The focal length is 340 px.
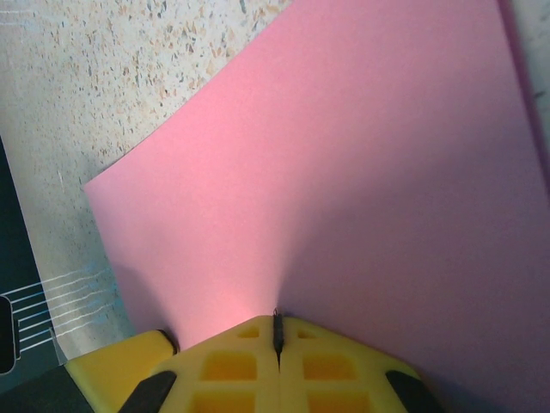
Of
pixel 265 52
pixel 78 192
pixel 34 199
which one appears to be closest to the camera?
pixel 265 52

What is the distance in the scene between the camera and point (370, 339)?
0.239 feet

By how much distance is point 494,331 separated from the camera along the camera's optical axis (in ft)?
0.177

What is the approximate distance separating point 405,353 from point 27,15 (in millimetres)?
290

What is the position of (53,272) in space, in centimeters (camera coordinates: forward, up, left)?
(41.3, -7.7, 27.5)

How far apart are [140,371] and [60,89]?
0.569 feet

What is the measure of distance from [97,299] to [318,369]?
247 mm

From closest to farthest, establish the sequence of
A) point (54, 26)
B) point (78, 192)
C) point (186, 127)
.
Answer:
point (186, 127)
point (54, 26)
point (78, 192)

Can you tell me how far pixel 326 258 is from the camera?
77mm

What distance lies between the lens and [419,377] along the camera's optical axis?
0.066 m

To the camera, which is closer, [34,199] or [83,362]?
[83,362]

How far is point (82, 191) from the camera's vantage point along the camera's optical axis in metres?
0.222

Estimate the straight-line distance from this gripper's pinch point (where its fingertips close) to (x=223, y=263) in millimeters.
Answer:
31

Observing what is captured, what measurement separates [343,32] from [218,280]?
3.30 inches

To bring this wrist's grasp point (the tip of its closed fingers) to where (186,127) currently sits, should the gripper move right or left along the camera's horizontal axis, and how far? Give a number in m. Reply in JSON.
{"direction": "left", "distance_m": 0.030}

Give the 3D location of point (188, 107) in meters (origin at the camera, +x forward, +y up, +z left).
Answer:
(0.105, 0.032, 0.027)

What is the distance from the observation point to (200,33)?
0.301 ft

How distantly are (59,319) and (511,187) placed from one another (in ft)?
1.891

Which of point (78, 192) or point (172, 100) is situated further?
point (78, 192)

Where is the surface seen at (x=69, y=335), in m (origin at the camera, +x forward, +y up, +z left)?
(0.440, -0.166, 0.273)

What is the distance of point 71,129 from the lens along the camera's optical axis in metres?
0.208

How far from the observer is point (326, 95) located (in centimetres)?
6.7

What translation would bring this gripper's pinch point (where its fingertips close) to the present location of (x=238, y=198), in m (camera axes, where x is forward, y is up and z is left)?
(0.003, 0.038, 0.012)

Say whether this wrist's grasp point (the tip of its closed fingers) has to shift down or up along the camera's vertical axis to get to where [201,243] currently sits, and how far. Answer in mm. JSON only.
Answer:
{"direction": "up", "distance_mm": 23}

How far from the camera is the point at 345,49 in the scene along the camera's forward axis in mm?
62

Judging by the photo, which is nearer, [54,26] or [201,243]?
[201,243]

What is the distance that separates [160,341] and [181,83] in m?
0.114
